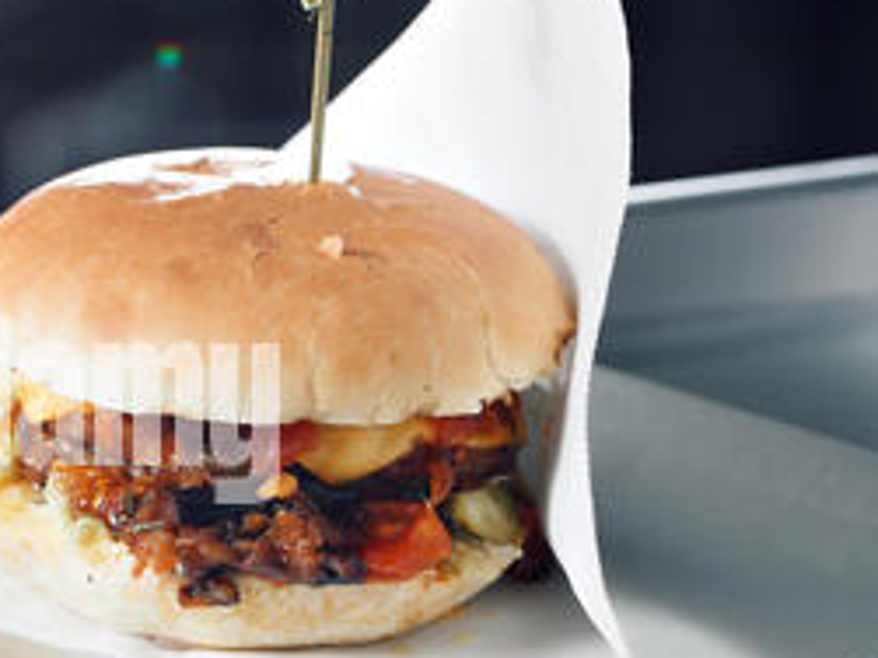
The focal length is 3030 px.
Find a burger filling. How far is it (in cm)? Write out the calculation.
Position in the image: (285, 505)
Opposite edges: (12, 477), (536, 519)
Span in pixels = sqrt((536 - 12)**2 + (519 - 477)**2) = 526 px
Actual span ~ 9.9 cm
Distance = focal length * actual span / span in pixels = 3030 * 9.9 / 526 = 57.0 cm
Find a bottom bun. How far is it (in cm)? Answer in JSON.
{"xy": [222, 628], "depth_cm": 56.1}
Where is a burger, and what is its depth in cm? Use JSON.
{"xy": [253, 397], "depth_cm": 54.9}
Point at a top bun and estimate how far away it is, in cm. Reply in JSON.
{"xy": [267, 278], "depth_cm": 55.7}
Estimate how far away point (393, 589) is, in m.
0.56
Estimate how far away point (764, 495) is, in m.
0.63
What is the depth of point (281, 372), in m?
0.55
